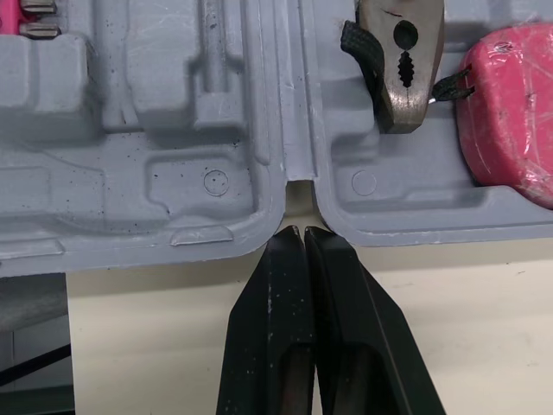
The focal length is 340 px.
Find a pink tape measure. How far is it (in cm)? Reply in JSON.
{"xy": [509, 112], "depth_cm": 9.8}
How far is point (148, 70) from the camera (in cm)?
9.4
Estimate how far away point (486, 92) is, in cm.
10.0
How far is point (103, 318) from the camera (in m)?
0.104
